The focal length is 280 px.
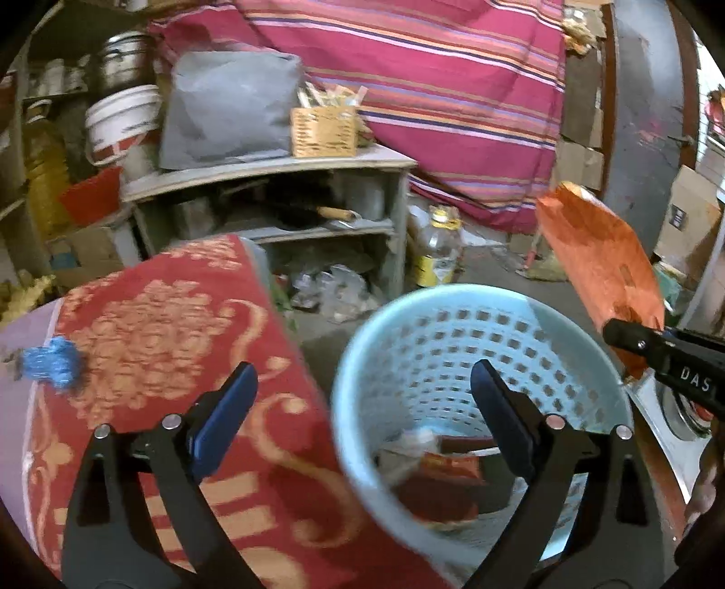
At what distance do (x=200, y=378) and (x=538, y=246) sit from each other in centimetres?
151.3

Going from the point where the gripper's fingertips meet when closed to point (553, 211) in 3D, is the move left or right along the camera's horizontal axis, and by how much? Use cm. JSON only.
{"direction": "right", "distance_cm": 12.6}

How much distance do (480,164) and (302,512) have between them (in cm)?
126.2

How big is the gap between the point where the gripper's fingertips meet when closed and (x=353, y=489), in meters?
0.080

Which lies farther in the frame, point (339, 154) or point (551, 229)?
point (339, 154)

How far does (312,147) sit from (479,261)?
106.0 cm

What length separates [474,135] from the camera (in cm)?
96.2

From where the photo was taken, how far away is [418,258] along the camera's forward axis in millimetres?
1041

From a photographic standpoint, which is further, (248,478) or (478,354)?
(478,354)

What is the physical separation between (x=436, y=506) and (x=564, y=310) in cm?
118.7

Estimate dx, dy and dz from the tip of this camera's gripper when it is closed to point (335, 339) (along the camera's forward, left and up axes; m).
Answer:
(0.765, 0.086, -0.130)

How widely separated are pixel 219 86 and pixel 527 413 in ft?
2.731

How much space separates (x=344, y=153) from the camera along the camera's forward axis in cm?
62.2

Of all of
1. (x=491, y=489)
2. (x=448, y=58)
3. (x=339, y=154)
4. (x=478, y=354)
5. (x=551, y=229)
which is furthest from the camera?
(x=448, y=58)

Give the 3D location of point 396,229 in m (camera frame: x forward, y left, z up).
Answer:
(0.759, -0.094, 0.162)

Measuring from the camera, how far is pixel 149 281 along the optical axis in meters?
0.301

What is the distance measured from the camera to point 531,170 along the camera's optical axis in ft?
3.635

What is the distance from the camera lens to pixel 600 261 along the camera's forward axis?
0.136 m

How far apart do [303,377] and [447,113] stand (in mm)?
1075

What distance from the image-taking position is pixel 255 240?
2.380 ft

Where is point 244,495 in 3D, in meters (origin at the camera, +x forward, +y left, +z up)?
(0.122, 0.071, -0.124)

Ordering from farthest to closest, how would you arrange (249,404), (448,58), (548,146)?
(548,146)
(448,58)
(249,404)

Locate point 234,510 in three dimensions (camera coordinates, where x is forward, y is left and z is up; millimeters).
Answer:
(113, 76, -131)

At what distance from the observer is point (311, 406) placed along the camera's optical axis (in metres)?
0.178

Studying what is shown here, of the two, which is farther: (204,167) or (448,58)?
(448,58)

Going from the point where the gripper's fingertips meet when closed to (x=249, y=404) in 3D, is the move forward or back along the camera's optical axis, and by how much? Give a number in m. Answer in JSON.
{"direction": "back", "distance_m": 0.034}

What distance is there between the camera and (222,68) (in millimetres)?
497
